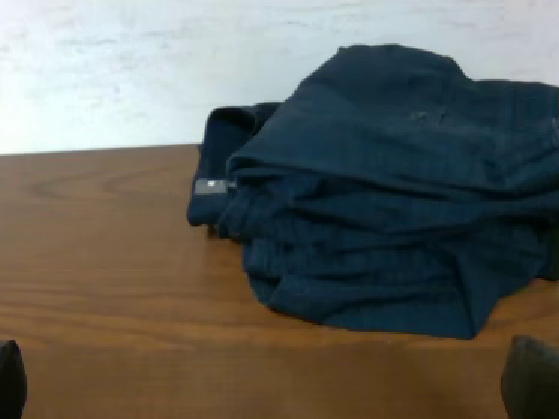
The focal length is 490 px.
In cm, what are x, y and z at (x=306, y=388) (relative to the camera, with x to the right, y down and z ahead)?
(1.6, 10.7, 29.4)

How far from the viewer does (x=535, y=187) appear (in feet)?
1.100

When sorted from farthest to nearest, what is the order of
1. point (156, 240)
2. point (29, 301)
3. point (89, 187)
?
point (89, 187), point (156, 240), point (29, 301)

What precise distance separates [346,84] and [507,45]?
20.3 cm

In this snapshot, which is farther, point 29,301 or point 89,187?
point 89,187

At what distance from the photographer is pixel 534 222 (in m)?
0.346

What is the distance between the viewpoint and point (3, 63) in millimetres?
592

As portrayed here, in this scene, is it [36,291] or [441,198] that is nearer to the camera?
[441,198]

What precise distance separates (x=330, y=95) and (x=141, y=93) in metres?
0.260

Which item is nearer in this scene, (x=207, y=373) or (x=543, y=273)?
(x=207, y=373)

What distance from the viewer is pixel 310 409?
0.281 m

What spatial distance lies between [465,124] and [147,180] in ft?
1.111

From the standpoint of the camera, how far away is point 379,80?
18.98 inches

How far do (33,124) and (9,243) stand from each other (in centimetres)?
23.9

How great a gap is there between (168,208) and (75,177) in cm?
15.9

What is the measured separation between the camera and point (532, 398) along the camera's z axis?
0.289 feet

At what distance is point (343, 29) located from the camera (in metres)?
0.546

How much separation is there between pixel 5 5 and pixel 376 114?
1.507 ft

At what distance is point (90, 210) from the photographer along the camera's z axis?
0.498 meters

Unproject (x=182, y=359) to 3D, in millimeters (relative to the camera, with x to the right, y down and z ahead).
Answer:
(-64, 99, 319)

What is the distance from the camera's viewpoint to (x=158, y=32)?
1.840 ft

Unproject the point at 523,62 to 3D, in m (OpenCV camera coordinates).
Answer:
(0.274, -0.166, 0.553)

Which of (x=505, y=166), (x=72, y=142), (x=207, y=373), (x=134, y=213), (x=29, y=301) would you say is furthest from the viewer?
(x=72, y=142)
